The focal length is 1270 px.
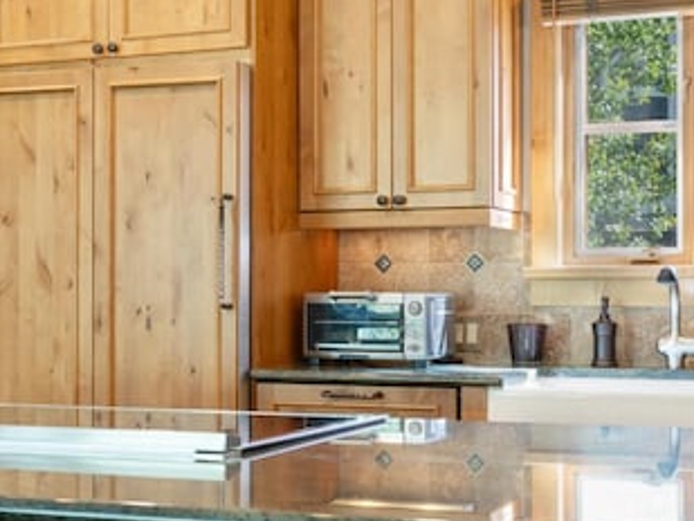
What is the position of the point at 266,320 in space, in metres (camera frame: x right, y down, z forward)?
(-0.26, 0.19, 4.13)

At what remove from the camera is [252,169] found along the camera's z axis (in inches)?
159

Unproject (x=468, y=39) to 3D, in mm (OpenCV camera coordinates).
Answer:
(393, -712, 4121)

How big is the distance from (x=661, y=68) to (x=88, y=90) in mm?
1939

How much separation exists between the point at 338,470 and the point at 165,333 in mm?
2622

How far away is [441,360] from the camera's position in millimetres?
4299

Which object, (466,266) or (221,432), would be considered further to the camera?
(466,266)

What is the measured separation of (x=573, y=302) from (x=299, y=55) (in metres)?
1.26

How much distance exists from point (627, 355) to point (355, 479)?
2.95m

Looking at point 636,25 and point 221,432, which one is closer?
point 221,432

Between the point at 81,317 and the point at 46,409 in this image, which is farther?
the point at 81,317

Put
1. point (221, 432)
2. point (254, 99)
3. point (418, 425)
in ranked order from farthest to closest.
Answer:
point (254, 99)
point (418, 425)
point (221, 432)

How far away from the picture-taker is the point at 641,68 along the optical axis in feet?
14.4

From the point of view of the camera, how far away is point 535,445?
181 cm

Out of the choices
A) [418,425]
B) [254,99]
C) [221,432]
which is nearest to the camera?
[221,432]

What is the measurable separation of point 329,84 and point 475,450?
2.69m

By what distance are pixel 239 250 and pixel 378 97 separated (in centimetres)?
71

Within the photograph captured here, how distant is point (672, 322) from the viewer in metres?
4.07

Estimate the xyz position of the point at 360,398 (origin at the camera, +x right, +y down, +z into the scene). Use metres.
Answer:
(0.04, 0.43, 3.92)

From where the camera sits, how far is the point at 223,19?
13.4 ft

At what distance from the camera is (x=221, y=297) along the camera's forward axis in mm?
4024

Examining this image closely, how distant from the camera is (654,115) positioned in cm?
437

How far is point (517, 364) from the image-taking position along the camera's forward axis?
14.1ft
